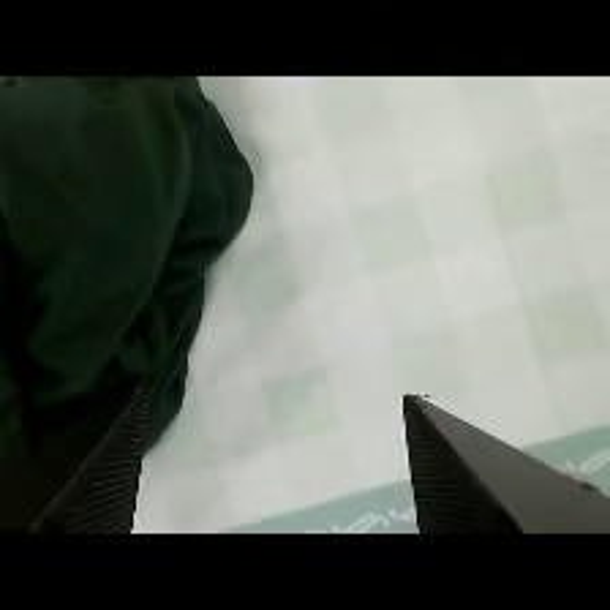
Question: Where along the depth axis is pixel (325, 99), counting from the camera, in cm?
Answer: approx. 37.8 cm

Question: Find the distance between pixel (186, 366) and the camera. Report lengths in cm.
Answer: approx. 39.2 cm

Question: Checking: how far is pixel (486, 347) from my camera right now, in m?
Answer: approx. 0.375 m

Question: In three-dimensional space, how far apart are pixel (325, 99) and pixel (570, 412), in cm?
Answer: approx. 22.8 cm

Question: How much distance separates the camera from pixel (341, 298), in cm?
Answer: approx. 38.2 cm

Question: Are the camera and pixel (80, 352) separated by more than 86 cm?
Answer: no

